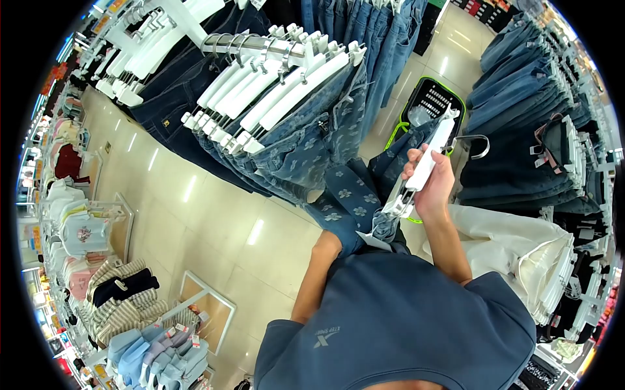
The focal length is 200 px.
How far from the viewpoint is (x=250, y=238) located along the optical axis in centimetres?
154.1

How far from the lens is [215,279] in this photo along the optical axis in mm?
1564

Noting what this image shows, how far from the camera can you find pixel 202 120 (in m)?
0.292

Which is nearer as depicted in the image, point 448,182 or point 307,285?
point 448,182

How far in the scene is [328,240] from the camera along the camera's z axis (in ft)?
1.383

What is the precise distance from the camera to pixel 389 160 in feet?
1.993

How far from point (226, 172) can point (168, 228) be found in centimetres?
177.3

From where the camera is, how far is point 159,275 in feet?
5.340

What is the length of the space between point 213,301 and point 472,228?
2.009m

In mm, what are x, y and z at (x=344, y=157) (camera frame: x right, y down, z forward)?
(126, -297, 1110)

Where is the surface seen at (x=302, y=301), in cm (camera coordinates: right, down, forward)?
(-4.6, 21.4, 42.7)

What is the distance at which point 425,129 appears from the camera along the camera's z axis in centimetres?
44.4

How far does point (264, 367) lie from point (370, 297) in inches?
7.81

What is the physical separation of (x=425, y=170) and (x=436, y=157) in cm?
3.1

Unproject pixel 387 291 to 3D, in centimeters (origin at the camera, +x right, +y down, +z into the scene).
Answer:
(10.1, 12.8, 28.4)

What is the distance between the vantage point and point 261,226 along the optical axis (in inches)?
58.75

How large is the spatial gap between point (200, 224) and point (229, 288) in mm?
644

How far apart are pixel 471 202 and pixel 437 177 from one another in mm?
1324

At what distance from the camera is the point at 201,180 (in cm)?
157.5
